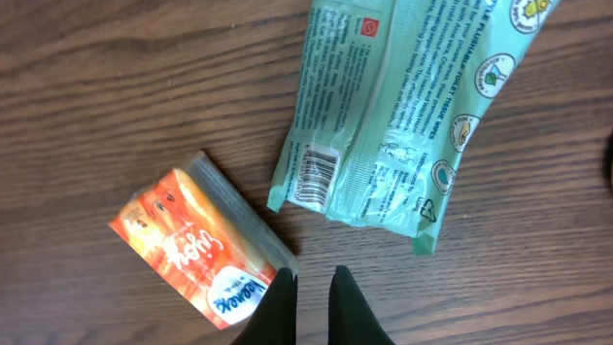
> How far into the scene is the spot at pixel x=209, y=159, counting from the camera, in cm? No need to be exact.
Looks like 15 cm.
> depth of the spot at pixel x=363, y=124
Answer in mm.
Approximately 114 mm.
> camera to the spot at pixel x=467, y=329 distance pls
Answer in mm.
It's 166 mm away.
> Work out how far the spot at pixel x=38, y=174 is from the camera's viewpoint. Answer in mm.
Estimated at 169 mm.
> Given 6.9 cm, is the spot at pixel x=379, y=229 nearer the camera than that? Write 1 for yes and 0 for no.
0
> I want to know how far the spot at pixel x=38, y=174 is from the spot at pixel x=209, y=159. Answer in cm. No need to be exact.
Around 10 cm, point to point.
